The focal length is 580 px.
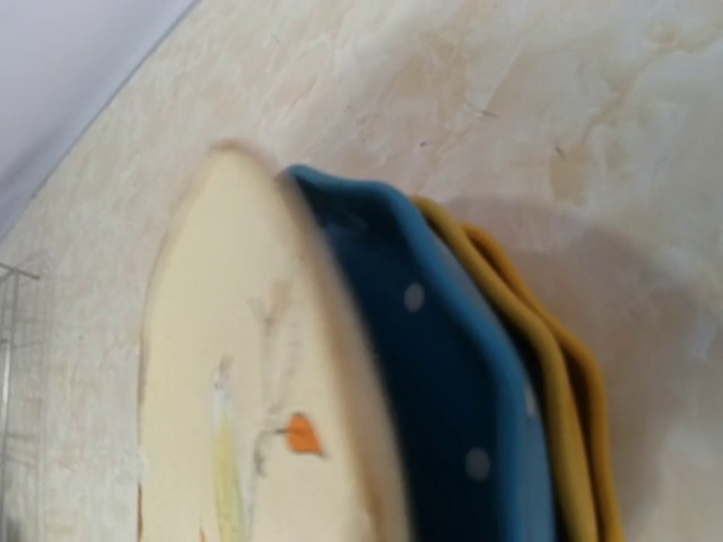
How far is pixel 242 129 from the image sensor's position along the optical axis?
30.2 cm

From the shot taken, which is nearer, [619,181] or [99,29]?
[619,181]

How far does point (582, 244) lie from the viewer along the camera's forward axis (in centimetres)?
16.9

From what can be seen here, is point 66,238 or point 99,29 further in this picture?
point 66,238

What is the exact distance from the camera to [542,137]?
0.601ft

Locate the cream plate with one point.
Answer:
(249,373)

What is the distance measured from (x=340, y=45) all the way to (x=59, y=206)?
0.350 metres

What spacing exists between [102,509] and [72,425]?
77 millimetres

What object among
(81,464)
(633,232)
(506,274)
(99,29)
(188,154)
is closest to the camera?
(633,232)

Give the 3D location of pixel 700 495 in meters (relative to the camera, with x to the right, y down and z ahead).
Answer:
(0.092, 0.059, 0.134)

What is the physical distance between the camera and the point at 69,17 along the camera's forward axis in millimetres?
391

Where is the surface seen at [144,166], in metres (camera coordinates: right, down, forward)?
(-0.144, -0.072, 0.376)

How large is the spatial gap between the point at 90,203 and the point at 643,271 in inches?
16.03

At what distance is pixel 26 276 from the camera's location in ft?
1.727

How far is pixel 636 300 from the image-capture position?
155mm

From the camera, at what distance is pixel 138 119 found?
39.7 cm

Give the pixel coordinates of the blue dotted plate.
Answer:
[452,373]

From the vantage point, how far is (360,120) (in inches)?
9.52

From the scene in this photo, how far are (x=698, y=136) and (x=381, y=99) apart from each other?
0.128 metres
